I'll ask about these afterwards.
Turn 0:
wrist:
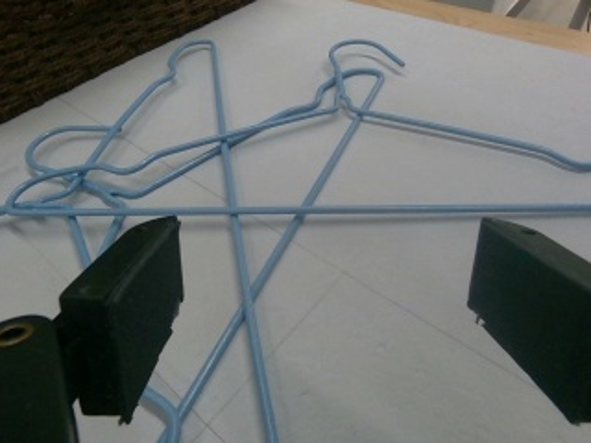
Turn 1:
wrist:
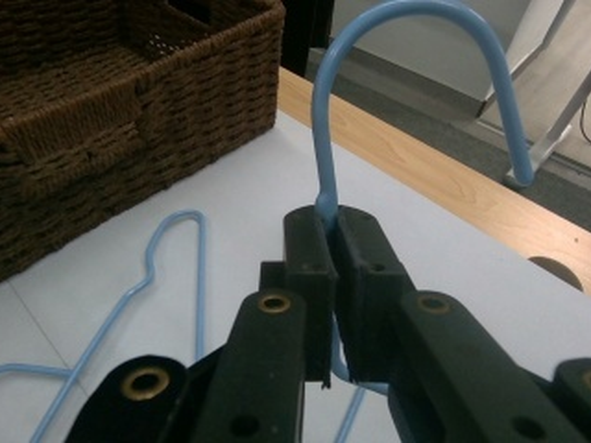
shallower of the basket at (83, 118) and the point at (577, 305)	basket at (83, 118)
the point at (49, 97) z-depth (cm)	41.6
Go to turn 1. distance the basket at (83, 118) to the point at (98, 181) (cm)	5.8
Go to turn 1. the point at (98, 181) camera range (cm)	29.3
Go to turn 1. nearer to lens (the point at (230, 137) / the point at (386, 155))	point at (230, 137)
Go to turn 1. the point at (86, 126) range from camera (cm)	25.2
